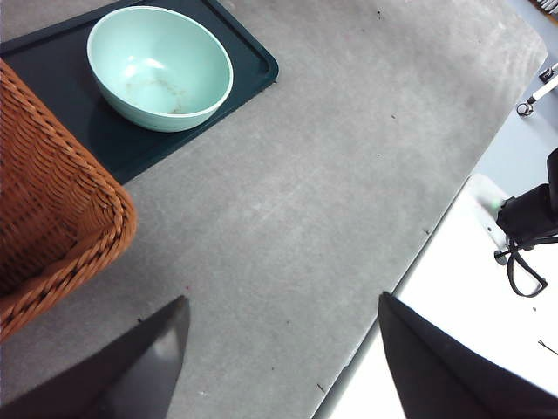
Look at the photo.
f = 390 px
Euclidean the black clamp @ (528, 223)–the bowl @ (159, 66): 44.7 cm
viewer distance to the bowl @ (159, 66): 39.7 cm
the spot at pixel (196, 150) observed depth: 38.7 cm
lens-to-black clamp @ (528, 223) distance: 46.9 cm
